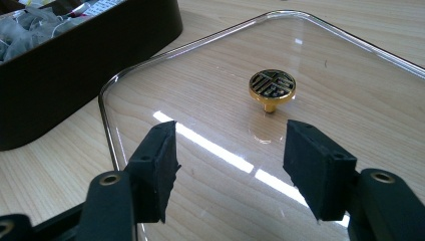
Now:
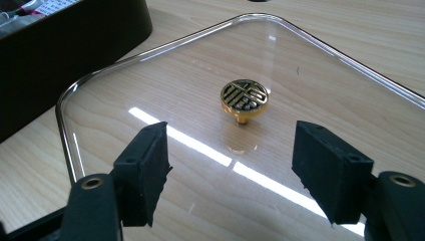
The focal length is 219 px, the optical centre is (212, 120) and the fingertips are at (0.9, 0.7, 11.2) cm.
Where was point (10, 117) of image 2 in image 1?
[61, 105]
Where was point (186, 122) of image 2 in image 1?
[215, 110]
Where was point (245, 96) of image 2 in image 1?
[272, 85]
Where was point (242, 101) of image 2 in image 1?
[270, 89]
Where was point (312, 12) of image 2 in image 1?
[342, 7]
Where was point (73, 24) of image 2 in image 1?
[114, 24]
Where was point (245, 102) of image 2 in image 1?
[272, 90]
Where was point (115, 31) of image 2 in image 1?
[150, 30]
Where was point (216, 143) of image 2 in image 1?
[243, 130]
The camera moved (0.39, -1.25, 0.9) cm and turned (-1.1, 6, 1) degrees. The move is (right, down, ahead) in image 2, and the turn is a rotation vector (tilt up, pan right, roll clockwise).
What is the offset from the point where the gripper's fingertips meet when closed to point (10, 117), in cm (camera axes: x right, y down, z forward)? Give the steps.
Match in image 1: (61, 105)
Lens distortion: small
Without the rotation = (61, 105) rotated by (1.1, -6, -1) degrees = (24, 102)
Shift in y = 102 − 117 = -15 px
Pixels from centre = 102 − 120 = -18 px
Depth = (focal length × move down − pixels from centre × move ahead) ÷ shift = (219 × (-1.25) − (-18) × 0.9) ÷ (-15) = (-273.75 − (-16.2)) ÷ (-15) = -257.55 ÷ (-15) = 17.2 cm
Right of the camera = (x − centre x) × depth ÷ focal length = (10 − 212) × 17.2 ÷ 219 = -15.9 cm
Down from the camera = (y − centre y) × depth ÷ focal length = (117 − 120) × 17.2 ÷ 219 = -0.2 cm
From the fingertips = (right, down, depth) − fingertips = (-15.9, -0.2, 17.2) − (0.9, 0.7, 11.2) = (-16.8, -0.9, 6.0) cm
Would closing now pinch that exact spot? no
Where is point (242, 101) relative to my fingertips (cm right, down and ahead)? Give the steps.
Match in image 1: (270, 89)
Lens distortion: small
Without the rotation = (270, 89) rotated by (1.1, -6, -1) degrees = (246, 85)
Shift in y = 85 − 101 = -16 px
Pixels from centre = 85 − 120 = -35 px
Depth = (focal length × move down − pixels from centre × move ahead) ÷ shift = (219 × (-1.25) − (-35) × 0.9) ÷ (-16) = (-273.75 − (-31.5)) ÷ (-16) = -242.25 ÷ (-16) = 15.1 cm
Right of the camera = (x − centre x) × depth ÷ focal length = (242 − 212) × 15.1 ÷ 219 = 2.1 cm
Down from the camera = (y − centre y) × depth ÷ focal length = (101 − 120) × 15.1 ÷ 219 = -1.3 cm
From the fingertips = (right, down, depth) − fingertips = (2.1, -1.3, 15.1) − (0.9, 0.7, 11.2) = (1.2, -2.0, 3.9) cm
Would closing now pinch that exact spot? no
